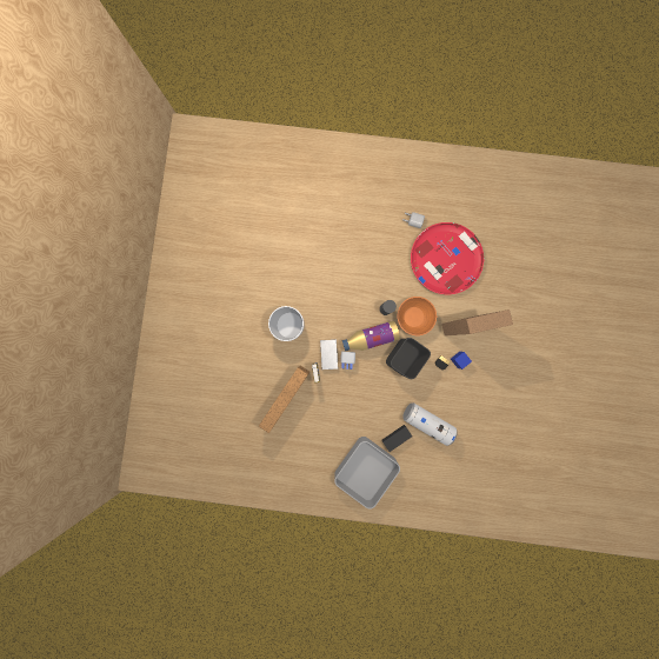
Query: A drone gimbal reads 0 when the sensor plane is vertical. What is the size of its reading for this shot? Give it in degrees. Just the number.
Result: 88
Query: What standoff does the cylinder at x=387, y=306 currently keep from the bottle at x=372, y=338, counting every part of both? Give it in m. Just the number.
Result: 0.020
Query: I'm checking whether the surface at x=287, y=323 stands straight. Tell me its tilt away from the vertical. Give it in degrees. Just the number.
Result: 90
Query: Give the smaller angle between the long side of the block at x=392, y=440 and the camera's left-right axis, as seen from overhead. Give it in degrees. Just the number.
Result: 34
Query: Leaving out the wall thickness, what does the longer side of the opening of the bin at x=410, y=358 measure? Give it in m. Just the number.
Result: 0.085
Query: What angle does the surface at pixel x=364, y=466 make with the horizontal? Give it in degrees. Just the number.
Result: 0
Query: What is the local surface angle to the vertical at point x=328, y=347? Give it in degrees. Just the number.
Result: 90
